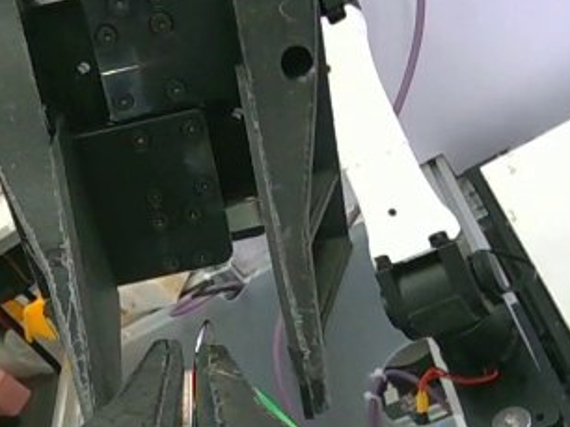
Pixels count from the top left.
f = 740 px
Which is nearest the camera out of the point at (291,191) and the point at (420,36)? The point at (291,191)
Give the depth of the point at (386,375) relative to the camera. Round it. 0.69 m
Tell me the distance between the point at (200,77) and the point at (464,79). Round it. 0.69 m
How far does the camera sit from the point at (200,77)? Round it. 0.20 m
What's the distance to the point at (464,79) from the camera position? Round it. 0.84 m
